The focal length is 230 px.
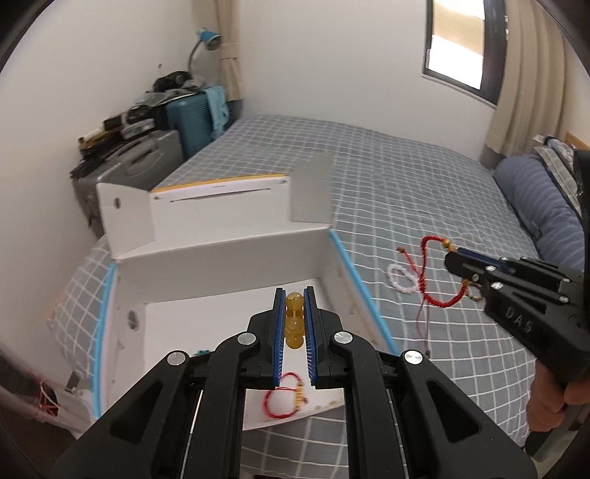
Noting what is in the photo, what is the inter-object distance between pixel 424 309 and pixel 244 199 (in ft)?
1.479

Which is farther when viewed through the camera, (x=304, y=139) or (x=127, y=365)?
(x=304, y=139)

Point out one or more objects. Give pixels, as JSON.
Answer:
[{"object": "yellow amber-bead bracelet", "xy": [294, 320]}]

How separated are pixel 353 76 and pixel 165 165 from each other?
0.983m

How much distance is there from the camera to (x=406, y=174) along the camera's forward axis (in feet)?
2.647

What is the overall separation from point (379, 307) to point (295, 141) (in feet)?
2.665

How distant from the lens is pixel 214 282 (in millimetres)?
344

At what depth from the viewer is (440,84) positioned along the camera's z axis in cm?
76.9

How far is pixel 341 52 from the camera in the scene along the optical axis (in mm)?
824

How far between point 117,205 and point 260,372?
374 mm

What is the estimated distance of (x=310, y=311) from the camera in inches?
3.79

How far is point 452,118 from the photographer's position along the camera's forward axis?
0.862m

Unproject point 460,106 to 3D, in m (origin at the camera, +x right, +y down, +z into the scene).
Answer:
(0.894, -0.730, 0.800)

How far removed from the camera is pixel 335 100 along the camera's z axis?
1009 mm

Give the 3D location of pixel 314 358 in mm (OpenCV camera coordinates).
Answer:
(7, 39, 70)

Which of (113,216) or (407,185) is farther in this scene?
(407,185)

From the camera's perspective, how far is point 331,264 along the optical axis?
1.115 ft

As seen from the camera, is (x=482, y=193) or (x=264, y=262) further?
(x=482, y=193)
